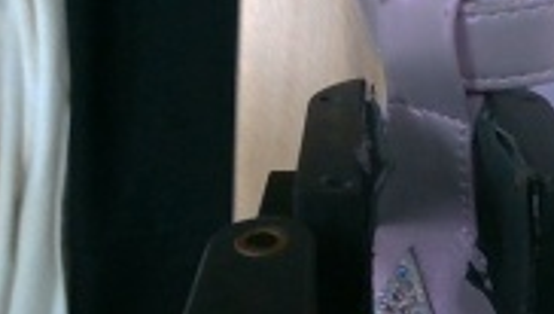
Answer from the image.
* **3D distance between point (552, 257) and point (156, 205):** 23.0 centimetres
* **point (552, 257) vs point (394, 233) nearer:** point (552, 257)
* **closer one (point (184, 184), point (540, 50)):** point (540, 50)
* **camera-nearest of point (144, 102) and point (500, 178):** point (500, 178)
